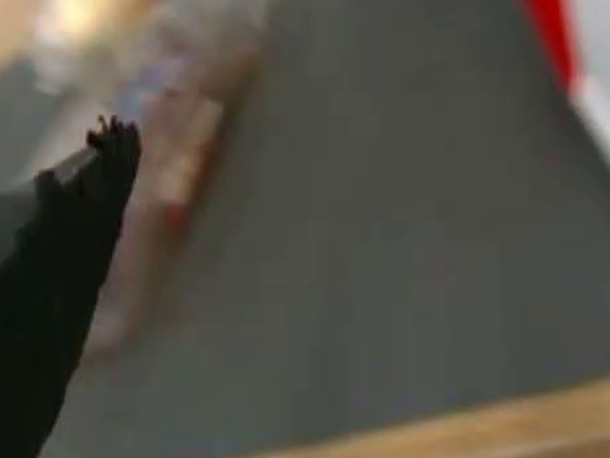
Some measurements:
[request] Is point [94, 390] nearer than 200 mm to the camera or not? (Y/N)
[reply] N
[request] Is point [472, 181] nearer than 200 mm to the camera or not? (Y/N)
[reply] N
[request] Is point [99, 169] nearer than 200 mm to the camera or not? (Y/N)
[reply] Y
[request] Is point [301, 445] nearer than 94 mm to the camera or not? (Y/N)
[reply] N
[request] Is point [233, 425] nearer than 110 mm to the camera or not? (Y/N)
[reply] N
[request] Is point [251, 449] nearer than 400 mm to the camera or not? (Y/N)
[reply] Y
